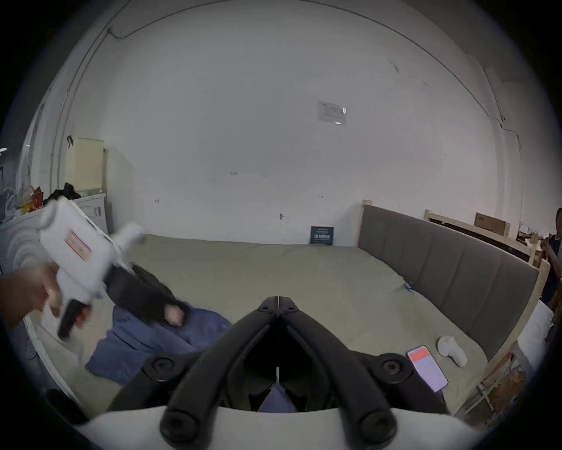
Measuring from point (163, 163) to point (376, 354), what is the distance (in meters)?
1.55

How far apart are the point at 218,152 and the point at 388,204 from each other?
137.1cm

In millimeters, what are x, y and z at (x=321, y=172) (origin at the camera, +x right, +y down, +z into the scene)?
(284, -373, 1105)

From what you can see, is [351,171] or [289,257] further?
[351,171]

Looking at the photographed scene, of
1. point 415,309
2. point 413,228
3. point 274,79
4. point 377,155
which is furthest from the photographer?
point 377,155

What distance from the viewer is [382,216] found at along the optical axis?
868 millimetres

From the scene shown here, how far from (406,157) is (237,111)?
143.1 cm

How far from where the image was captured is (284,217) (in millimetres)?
1159

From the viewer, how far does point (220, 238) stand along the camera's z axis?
1.16m

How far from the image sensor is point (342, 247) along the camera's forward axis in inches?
42.88

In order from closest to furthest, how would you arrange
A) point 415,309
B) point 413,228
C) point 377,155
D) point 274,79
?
1. point 415,309
2. point 413,228
3. point 274,79
4. point 377,155

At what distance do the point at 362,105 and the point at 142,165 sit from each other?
1.82 meters

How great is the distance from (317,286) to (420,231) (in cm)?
51.7

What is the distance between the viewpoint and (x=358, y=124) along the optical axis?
1032 mm

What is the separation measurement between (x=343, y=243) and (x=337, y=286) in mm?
678

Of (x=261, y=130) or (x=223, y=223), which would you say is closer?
(x=261, y=130)

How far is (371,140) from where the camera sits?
1066 mm

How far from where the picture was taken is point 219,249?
3.123 feet

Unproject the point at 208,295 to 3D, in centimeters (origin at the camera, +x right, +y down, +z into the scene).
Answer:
(-25.9, 25.0, 52.4)

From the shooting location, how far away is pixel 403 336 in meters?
0.33

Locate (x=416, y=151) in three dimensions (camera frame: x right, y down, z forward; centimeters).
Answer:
(124.8, -68.4, 109.9)

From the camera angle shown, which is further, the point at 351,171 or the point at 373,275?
the point at 351,171

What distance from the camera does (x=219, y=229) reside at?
3.746 feet
